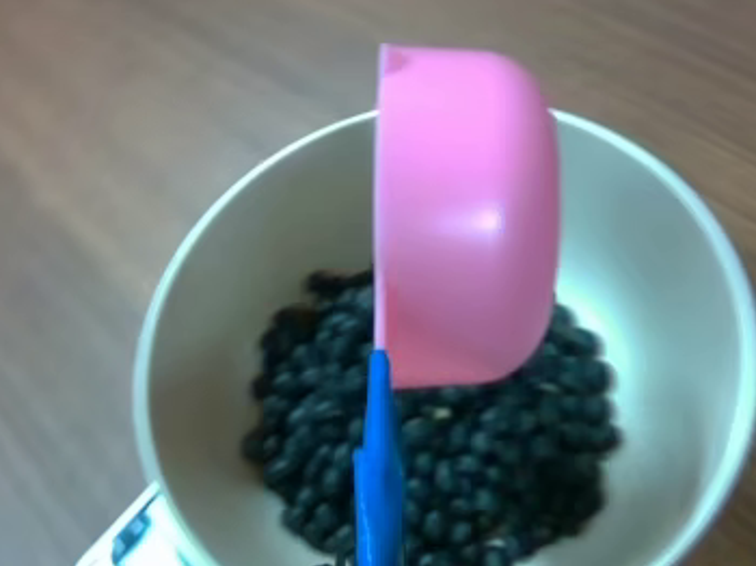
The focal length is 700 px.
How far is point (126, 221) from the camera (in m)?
0.369
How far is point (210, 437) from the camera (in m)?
0.220
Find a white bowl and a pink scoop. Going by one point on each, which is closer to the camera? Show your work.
White bowl: at (653, 290), depth ≈ 21.8 cm
Pink scoop: at (467, 163), depth ≈ 12.9 cm
Compare the depths: 12.9 < 21.8
Closer: pink scoop
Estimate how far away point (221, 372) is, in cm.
23.3
